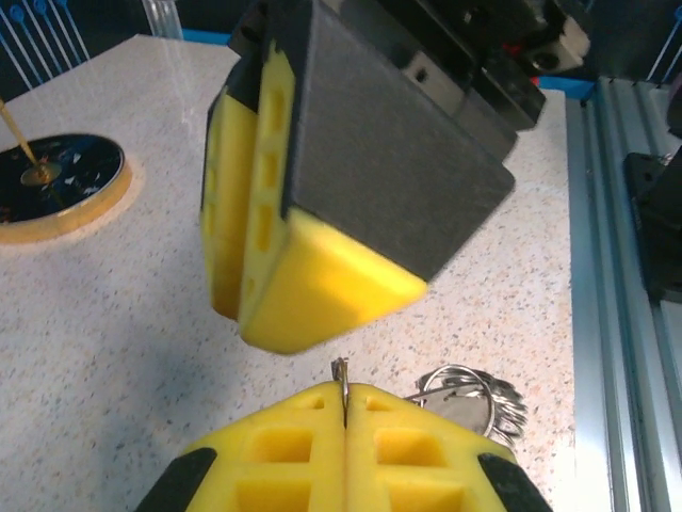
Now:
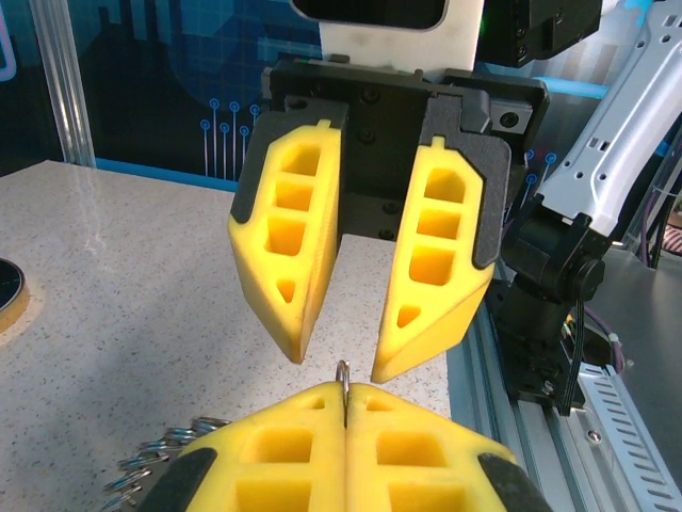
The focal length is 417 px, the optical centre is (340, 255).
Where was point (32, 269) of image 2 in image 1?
[132, 147]
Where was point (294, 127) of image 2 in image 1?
moved
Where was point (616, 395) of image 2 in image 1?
out of view
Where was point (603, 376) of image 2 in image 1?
out of view
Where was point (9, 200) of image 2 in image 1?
[106, 78]
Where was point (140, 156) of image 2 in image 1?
[225, 23]
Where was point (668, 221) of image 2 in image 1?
out of view
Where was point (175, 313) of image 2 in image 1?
hidden
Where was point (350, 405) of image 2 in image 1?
on the gripper
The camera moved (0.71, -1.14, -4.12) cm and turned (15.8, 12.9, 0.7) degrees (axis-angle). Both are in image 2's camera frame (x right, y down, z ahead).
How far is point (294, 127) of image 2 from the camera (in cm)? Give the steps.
Match in image 1: it moved, so can't triangulate
Estimated depth ≈ 12.3 cm
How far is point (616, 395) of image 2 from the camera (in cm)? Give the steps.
Match in image 1: out of view, so can't triangulate
Estimated depth ≈ 39.8 cm
